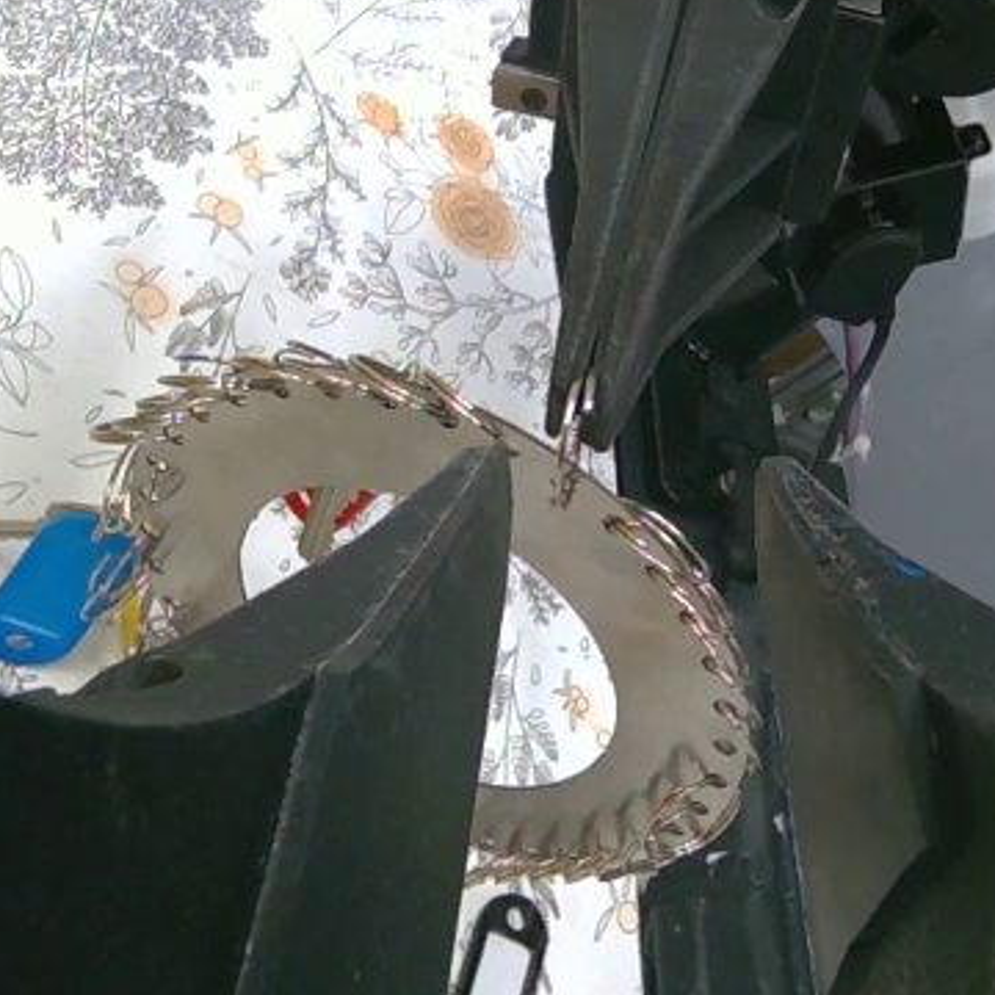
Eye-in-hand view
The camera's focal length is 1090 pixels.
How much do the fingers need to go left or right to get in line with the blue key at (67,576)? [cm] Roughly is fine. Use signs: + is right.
-14

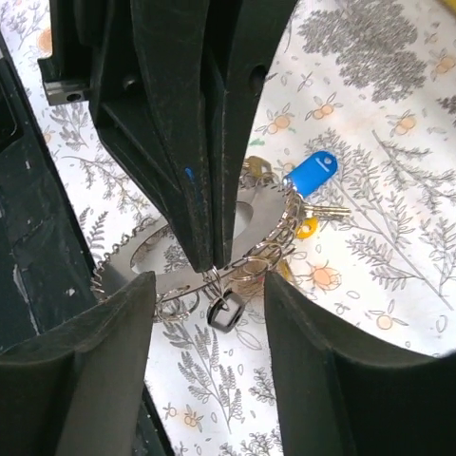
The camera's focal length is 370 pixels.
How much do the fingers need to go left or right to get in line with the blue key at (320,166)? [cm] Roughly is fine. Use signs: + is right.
+8

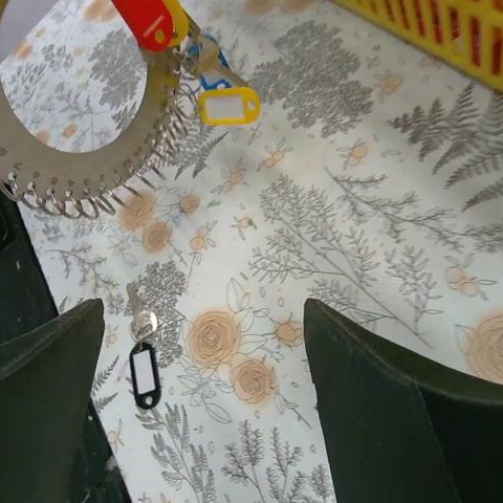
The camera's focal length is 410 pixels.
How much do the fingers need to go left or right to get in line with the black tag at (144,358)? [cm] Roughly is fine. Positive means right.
-4

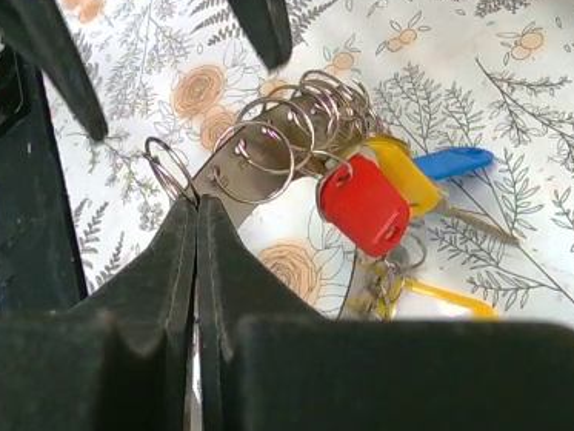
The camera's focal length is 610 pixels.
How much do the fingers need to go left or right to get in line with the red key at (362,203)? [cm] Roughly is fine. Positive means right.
+5

